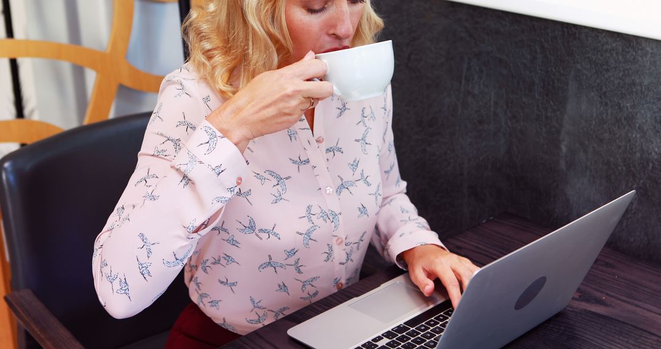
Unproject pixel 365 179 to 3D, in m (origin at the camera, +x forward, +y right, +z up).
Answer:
(1.15, 0.06, -0.01)

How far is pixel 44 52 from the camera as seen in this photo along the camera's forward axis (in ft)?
5.88

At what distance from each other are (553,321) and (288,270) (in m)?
0.41

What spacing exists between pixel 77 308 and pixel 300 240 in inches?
17.2

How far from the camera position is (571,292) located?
936mm

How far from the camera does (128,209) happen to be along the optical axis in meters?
0.89

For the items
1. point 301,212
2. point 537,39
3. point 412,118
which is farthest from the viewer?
point 412,118

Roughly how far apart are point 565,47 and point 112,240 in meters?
0.85

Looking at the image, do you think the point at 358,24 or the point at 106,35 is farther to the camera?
the point at 106,35

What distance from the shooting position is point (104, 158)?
118cm

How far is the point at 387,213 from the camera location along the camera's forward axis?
4.01 feet

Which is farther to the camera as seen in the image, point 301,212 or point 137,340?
point 137,340

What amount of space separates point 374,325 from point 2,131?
137 cm

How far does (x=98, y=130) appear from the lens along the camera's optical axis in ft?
3.88

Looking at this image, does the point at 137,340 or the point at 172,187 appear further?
the point at 137,340

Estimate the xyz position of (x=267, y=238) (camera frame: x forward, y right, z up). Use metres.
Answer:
(1.04, -0.10, -0.10)

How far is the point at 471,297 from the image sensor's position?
0.68m

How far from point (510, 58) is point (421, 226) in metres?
0.41

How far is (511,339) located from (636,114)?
0.50 m

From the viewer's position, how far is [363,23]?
46.7 inches

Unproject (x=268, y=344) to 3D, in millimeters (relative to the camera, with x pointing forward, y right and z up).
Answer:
(854, -79, -219)

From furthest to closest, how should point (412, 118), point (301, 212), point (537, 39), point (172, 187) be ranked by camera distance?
point (412, 118) > point (537, 39) > point (301, 212) > point (172, 187)

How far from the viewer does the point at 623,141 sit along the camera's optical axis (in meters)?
1.16
